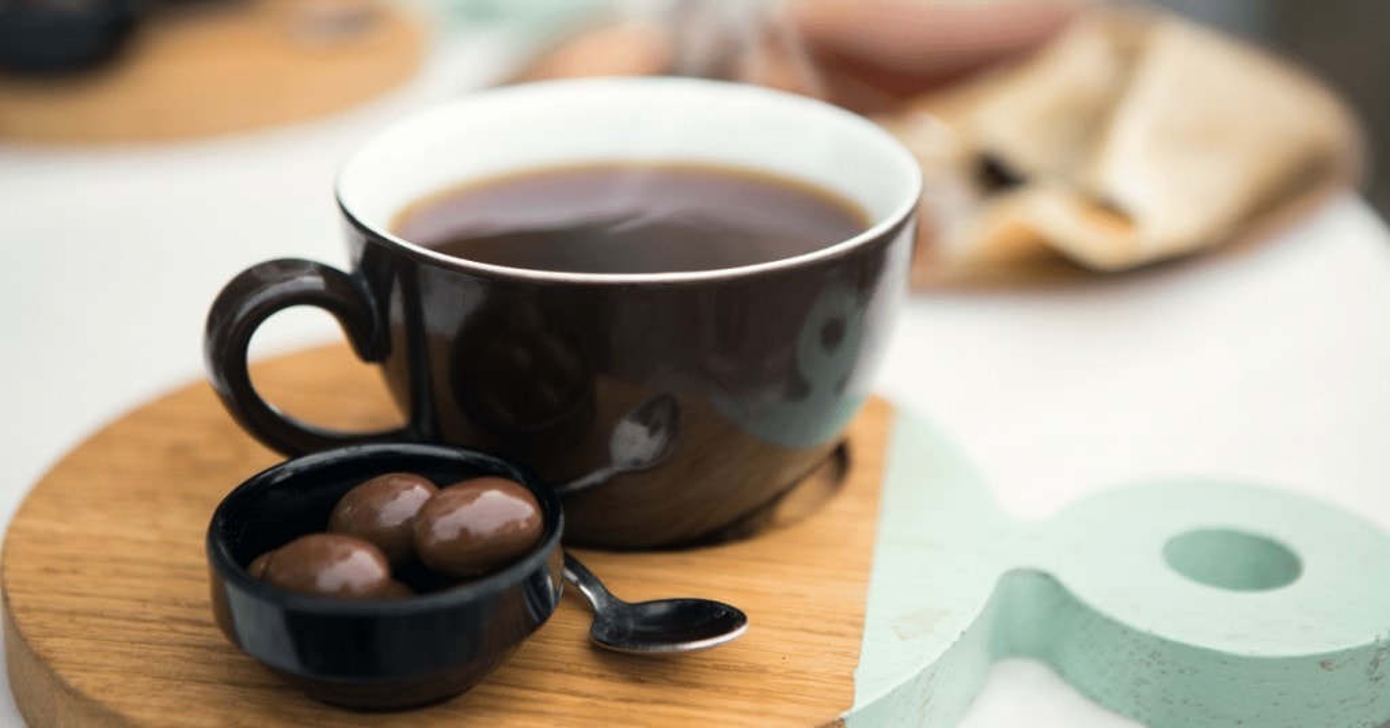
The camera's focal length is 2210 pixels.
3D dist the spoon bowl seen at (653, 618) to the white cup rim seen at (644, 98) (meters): 0.125
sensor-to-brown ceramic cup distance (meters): 0.359
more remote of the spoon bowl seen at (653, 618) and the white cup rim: white cup rim
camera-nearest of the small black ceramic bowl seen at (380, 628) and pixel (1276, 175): small black ceramic bowl seen at (380, 628)
